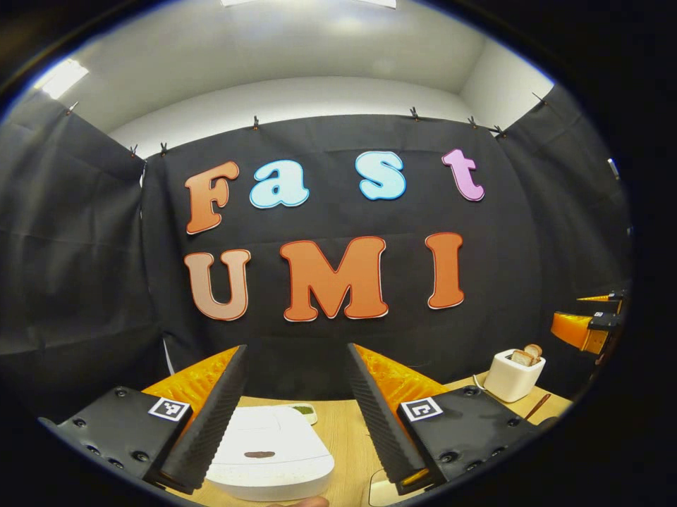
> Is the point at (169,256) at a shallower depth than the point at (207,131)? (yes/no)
yes
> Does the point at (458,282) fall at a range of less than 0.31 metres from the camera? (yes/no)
no
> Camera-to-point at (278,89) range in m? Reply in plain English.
The depth at the point at (278,89) is 1.042 metres.
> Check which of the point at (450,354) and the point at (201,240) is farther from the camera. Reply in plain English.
Given the point at (450,354) and the point at (201,240), the farther one from the lens is the point at (201,240).
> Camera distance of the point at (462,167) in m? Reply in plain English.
The camera's distance to the point at (462,167) comes out to 0.789 metres.
